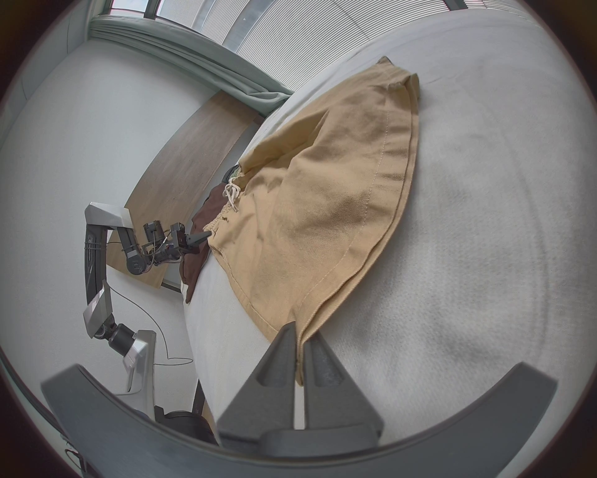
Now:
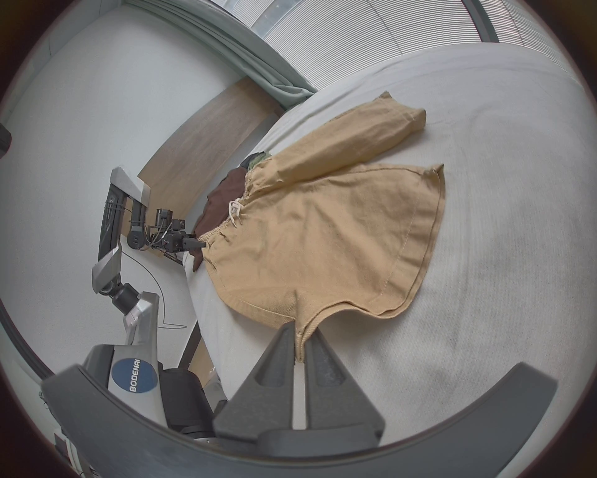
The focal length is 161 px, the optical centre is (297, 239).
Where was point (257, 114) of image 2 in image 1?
[237, 126]
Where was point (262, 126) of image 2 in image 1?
[244, 137]
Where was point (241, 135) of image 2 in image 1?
[223, 150]
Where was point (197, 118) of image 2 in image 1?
[175, 140]
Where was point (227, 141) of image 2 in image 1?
[209, 159]
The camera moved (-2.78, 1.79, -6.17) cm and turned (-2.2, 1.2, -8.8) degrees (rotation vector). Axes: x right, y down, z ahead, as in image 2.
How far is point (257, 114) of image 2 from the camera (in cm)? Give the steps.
Same point in image 1: (237, 126)
Lens distortion: too large to triangulate
Depth ≈ 106.0 cm
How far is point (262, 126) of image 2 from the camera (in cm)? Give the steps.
Same point in image 1: (244, 137)
Lens distortion: too large to triangulate
Depth ≈ 110.3 cm
